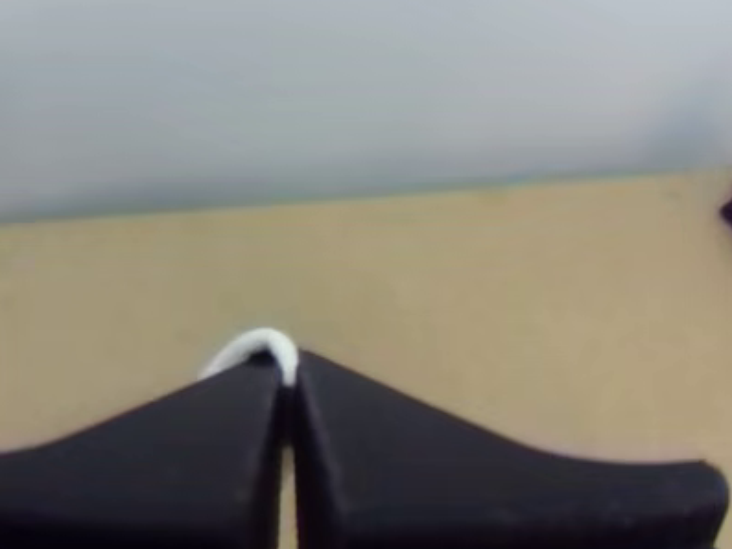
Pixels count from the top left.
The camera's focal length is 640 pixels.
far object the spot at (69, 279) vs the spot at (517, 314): spot at (517, 314)
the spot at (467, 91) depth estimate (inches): 26.5
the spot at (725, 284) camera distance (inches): 29.3
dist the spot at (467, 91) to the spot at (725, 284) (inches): 16.9
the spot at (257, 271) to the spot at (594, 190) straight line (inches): 18.3
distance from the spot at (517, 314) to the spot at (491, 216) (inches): 5.3
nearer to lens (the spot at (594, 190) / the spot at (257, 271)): spot at (257, 271)
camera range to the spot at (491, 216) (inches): 28.3
